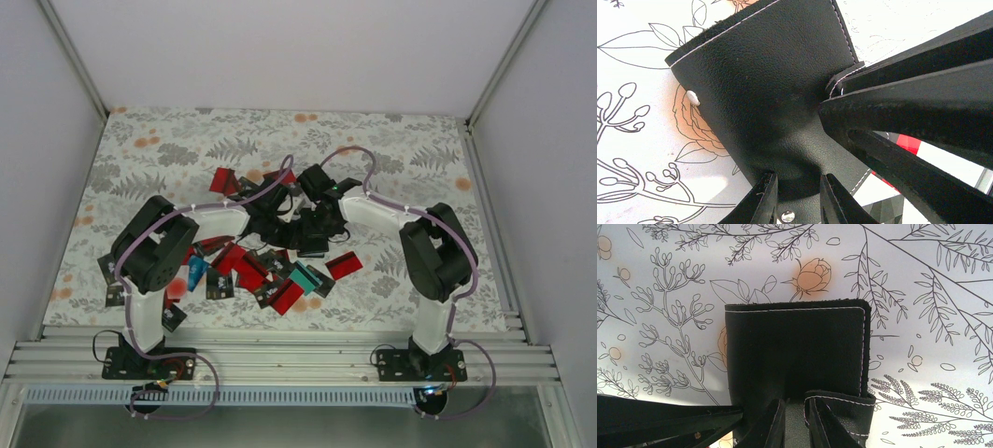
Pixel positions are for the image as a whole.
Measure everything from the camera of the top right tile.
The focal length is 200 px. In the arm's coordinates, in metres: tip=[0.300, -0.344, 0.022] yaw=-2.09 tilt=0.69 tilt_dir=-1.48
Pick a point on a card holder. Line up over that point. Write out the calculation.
Card holder: pixel (775, 84)
Where the gripper would land: (795, 181)
Offset right in the picture: about -0.012 m
Offset up in the picture: about 0.046 m
Picture right, in the arm's axes = (cos(yaw), sin(yaw)) = (cos(-2.09), sin(-2.09)) = (-0.496, -0.868)
Picture up, in the arm's axes = (-sin(yaw), cos(yaw)) = (0.868, -0.496)
Move = offset right * picture right + offset up * picture up = -0.012 * (-0.496, -0.868) + 0.046 * (0.868, -0.496) = (0.046, -0.012) m
Target = tip + move = (0.300, -0.344) + (0.046, -0.012) = (0.346, -0.356) m
Distance to move = sqrt(0.046^2 + (-0.012)^2) = 0.048 m
Lined up before the move (within 0.02 m)? 0.048 >= 0.02, so no
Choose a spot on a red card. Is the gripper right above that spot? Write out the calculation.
Red card: pixel (907, 142)
Where the gripper would land: (795, 181)
Offset right in the picture: about 0.120 m
Offset up in the picture: about 0.001 m
Picture right, in the arm's axes = (cos(yaw), sin(yaw)) = (cos(-2.09), sin(-2.09)) = (-0.496, -0.868)
Picture up, in the arm's axes = (-sin(yaw), cos(yaw)) = (0.868, -0.496)
Move = offset right * picture right + offset up * picture up = 0.120 * (-0.496, -0.868) + 0.001 * (0.868, -0.496) = (-0.059, -0.105) m
Target = tip + move = (0.300, -0.344) + (-0.059, -0.105) = (0.241, -0.449) m
Distance to move = sqrt((-0.059)^2 + (-0.105)^2) = 0.120 m
Lined up (within 0.02 m)? 0.120 >= 0.02, so no
